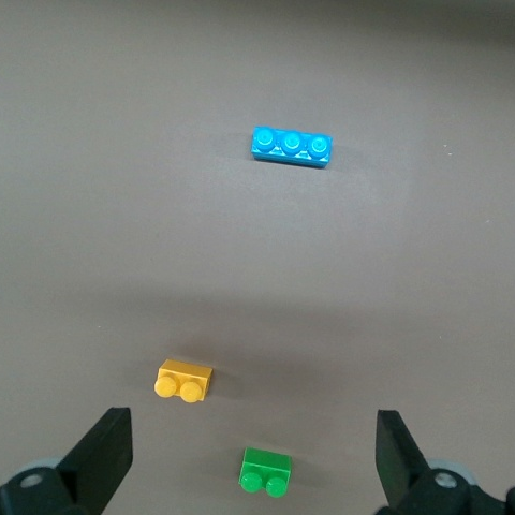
To switch this shot from landscape to portrait, suppose you rotate it a quarter turn to the left, counterclockwise. Would the green brick seen at (265, 469) then sit below or above the yellow block seen at (185, 380)? Above
If this photo were printed on thin paper and held up to a light, would the blue three-stud brick seen at (294, 147) look to the left or right of the yellow block seen at (185, 380) when seen from the front? Right
